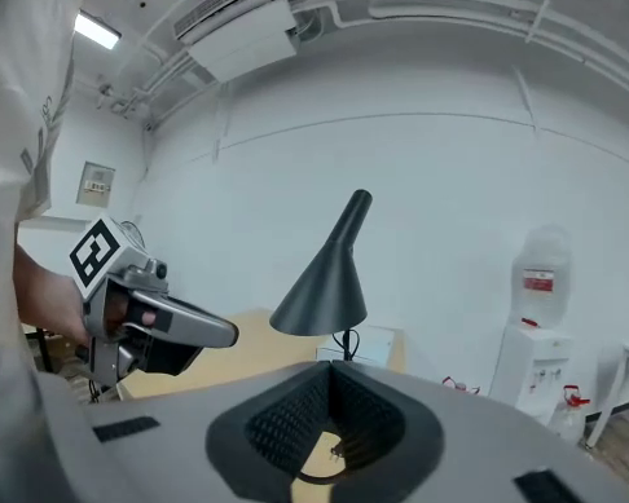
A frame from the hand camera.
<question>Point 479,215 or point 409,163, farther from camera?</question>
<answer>point 409,163</answer>
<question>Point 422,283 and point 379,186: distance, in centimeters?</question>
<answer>63.7 cm</answer>
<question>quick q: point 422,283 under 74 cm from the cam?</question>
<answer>no</answer>
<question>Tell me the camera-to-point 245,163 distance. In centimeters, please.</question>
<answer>158.8 cm</answer>
